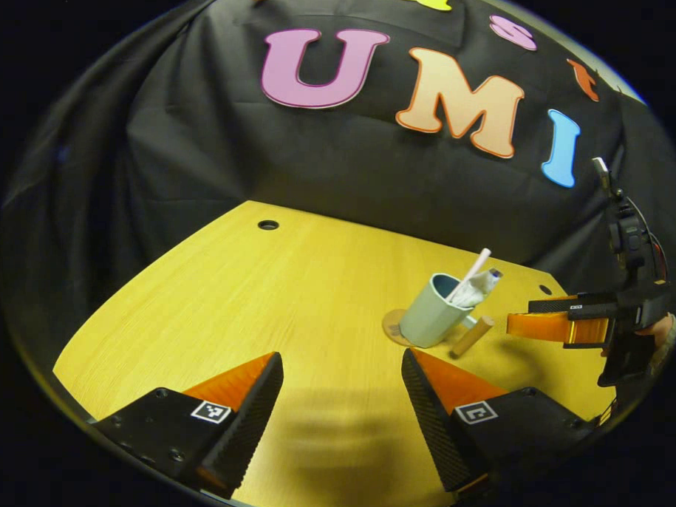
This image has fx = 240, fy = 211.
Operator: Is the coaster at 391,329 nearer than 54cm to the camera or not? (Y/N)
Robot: Y
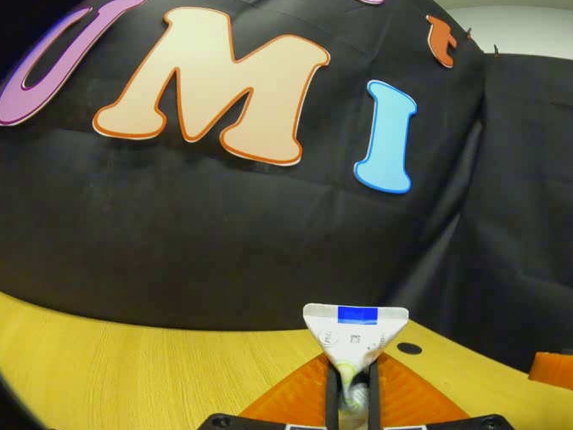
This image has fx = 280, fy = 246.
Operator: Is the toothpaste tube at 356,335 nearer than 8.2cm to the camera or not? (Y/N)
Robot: N
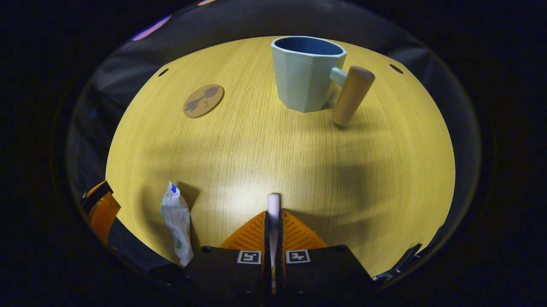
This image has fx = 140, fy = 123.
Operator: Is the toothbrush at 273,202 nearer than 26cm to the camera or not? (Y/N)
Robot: Y
